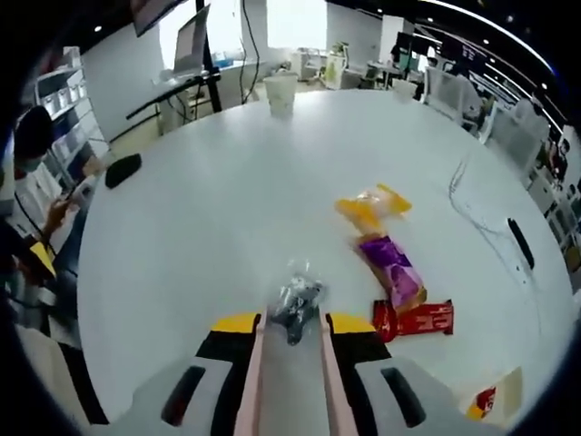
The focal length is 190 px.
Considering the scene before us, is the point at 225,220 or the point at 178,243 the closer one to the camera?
the point at 178,243

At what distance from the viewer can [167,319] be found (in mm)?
121

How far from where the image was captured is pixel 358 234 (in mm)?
219

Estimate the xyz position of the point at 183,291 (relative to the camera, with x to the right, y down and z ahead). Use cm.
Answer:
(-9.2, 5.6, 13.8)

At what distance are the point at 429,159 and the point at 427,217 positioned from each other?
0.308m

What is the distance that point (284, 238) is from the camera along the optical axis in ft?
0.627

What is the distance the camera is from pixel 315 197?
23.2cm

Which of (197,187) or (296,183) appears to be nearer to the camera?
(197,187)

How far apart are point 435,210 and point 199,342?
16.78 inches

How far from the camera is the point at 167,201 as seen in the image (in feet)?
0.577

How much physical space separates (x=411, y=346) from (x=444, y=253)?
0.180m

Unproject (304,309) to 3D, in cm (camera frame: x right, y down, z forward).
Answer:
(0.9, 6.6, 14.1)

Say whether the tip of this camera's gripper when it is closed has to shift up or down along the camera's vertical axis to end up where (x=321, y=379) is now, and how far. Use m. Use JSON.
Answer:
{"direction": "down", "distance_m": 0.077}

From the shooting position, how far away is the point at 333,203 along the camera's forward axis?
0.236m

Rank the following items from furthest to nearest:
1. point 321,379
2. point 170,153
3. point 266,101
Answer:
point 266,101, point 170,153, point 321,379

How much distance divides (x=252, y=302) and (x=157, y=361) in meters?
0.104

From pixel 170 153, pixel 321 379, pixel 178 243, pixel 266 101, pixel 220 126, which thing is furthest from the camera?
pixel 266 101

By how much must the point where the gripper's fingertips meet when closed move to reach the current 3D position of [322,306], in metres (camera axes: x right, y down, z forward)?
(0.016, 0.019, 0.036)

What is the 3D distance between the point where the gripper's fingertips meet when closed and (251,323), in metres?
0.050

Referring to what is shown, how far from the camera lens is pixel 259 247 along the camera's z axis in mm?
179

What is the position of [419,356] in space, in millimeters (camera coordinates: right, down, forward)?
(149, 155, 151)

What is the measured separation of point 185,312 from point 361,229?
0.204 metres

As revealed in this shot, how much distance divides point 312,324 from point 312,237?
88 millimetres

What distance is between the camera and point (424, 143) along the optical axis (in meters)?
0.524

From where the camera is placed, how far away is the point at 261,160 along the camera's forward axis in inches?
9.58

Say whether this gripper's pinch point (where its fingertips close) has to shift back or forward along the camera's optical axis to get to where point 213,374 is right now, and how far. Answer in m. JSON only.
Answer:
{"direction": "back", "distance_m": 0.080}

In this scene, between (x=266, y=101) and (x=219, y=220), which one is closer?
(x=219, y=220)
